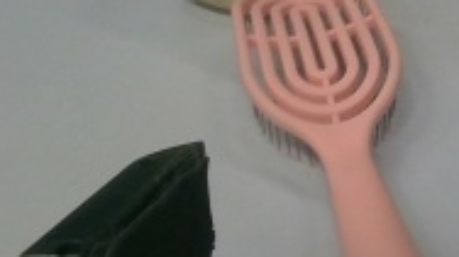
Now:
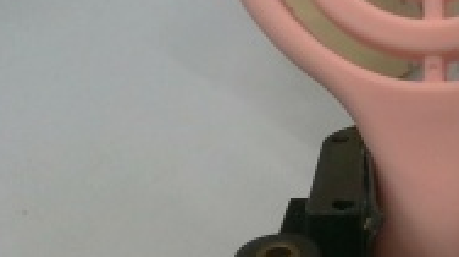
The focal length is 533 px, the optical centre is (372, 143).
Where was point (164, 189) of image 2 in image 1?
[78, 116]
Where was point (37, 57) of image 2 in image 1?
out of view
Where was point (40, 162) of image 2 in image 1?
out of view
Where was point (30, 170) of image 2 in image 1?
out of view
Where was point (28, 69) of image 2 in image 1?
out of view
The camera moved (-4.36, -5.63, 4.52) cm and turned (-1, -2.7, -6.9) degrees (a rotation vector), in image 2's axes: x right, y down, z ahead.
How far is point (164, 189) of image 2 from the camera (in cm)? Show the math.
In image 1: (78, 116)
Lens distortion: small
With the camera's turn undone = (78, 116) rotated by (1, 2.7, 6.9) degrees = (115, 75)
Disparity in y = 75 - 189 = -114 px
Pixels from centre = 75 - 143 = -68 px
Depth = (focal length · move down - pixels from centre · move ahead) / disparity = (533 · (-5.63) - (-68) · 4.52) / (-114) = (-3000.79 - (-307.36)) / (-114) = -2693.43 / (-114) = 23.6 cm
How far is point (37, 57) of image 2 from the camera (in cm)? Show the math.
In image 1: out of view, so can't triangulate
Estimated depth ≈ 29.4 cm
